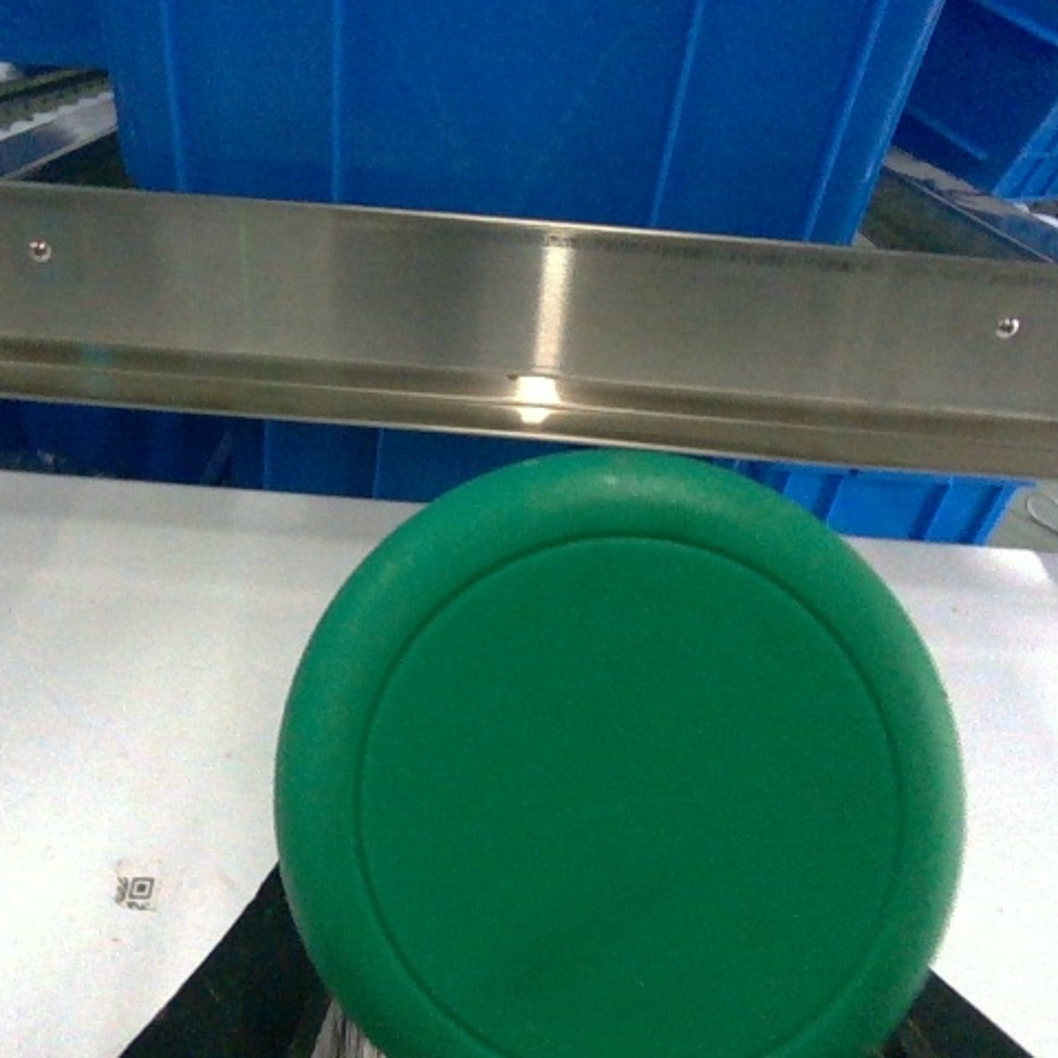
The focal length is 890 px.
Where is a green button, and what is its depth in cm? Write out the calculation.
Position in the image: (611, 761)
Endpoints: (276, 753), (959, 753)
Span in pixels = 959 − 276 = 683 px
True span ≈ 5.1 cm
Depth = focal length × true span ÷ span in pixels = 890 × 5.1 ÷ 683 = 6.6 cm
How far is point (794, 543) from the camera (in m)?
0.06
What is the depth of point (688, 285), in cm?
35.3
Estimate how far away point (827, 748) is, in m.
0.06
